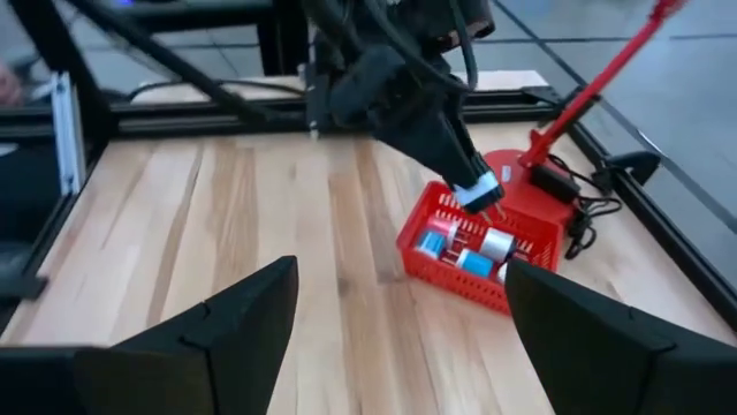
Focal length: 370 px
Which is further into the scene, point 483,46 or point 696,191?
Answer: Point 483,46.
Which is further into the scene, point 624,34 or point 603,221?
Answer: Point 624,34.
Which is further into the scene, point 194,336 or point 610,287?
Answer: Point 610,287.
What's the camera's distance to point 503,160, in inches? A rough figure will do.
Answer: Approximately 20 in.
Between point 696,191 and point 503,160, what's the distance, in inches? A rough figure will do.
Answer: I'd say 77 in.
